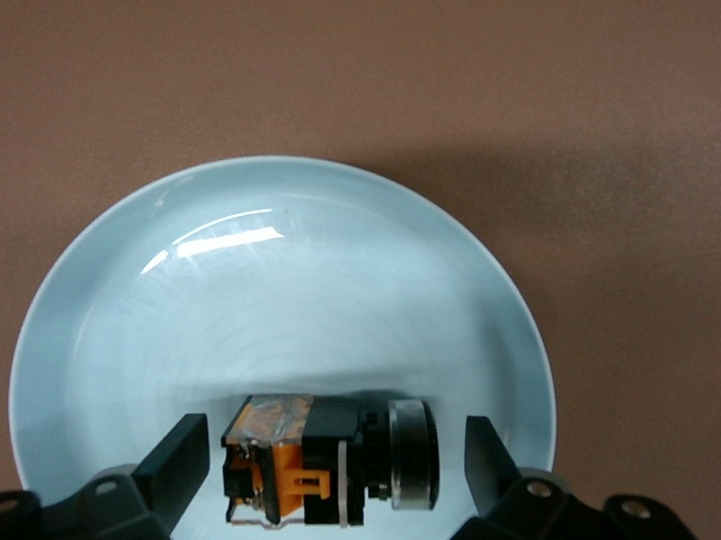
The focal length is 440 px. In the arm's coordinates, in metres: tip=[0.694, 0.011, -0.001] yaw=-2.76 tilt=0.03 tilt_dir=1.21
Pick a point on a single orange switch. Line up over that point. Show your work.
Single orange switch: pixel (327, 459)
Where the gripper would land: (336, 439)
Offset right in the picture ≈ 0.000 m
Offset up in the picture ≈ 0.011 m (measured parallel to the ground, though from here the point appears below the landing spot)
Picture right, in the arm's axes = (cos(yaw), sin(yaw)) = (cos(-2.76), sin(-2.76)) = (-0.928, -0.372)
Picture up, in the arm's axes = (-sin(yaw), cos(yaw)) = (0.372, -0.928)
Move = offset right * picture right + offset up * picture up = 0.000 * (-0.928, -0.372) + 0.011 * (0.372, -0.928) = (0.004, -0.010) m
Goal = tip + move = (0.694, 0.011) + (0.004, -0.010) = (0.698, 0.001) m
Length of the move = sqrt(0.004^2 + (-0.010)^2) = 0.011 m
Lined up already (within 0.02 m)? 0.011 < 0.02, so yes
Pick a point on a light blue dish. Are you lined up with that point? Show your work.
Light blue dish: pixel (283, 293)
Where the gripper would land: (336, 439)
Offset right in the picture ≈ -0.017 m
Offset up in the picture ≈ 0.057 m
Picture right, in the arm's axes = (cos(yaw), sin(yaw)) = (cos(-2.76), sin(-2.76)) = (-0.928, -0.372)
Picture up, in the arm's axes = (-sin(yaw), cos(yaw)) = (0.372, -0.928)
Move = offset right * picture right + offset up * picture up = -0.017 * (-0.928, -0.372) + 0.057 * (0.372, -0.928) = (0.037, -0.047) m
Goal = tip + move = (0.694, 0.011) + (0.037, -0.047) = (0.731, -0.036) m
Length of the move = sqrt(0.037^2 + (-0.047)^2) = 0.060 m
Lined up (within 0.02 m)? 0.060 >= 0.02, so no
